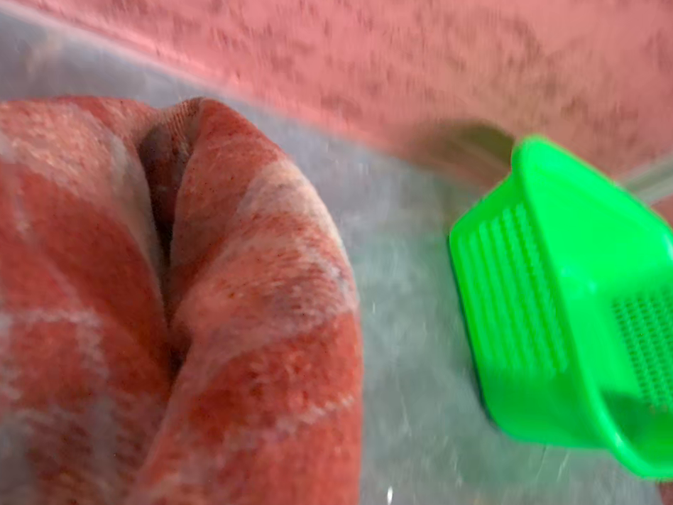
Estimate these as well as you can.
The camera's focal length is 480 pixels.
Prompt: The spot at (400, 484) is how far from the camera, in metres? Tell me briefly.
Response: Approximately 0.341 metres.

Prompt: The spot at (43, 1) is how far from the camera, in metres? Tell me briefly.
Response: Approximately 0.286 metres.

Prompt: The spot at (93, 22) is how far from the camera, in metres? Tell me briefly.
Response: Approximately 0.308 metres.

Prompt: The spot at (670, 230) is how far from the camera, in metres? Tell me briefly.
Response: Approximately 0.726 metres.

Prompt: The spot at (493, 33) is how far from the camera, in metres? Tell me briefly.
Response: Approximately 0.432 metres.

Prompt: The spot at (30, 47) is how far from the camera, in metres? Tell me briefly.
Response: Approximately 0.261 metres.

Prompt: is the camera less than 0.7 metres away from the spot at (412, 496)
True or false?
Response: True

